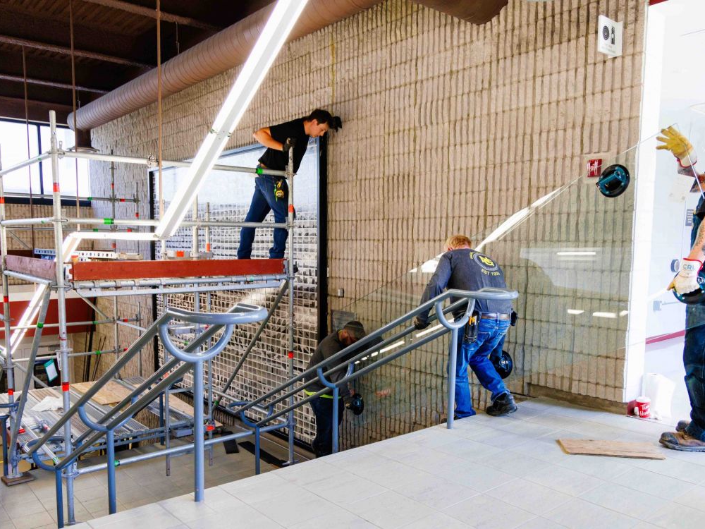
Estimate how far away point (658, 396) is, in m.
3.260
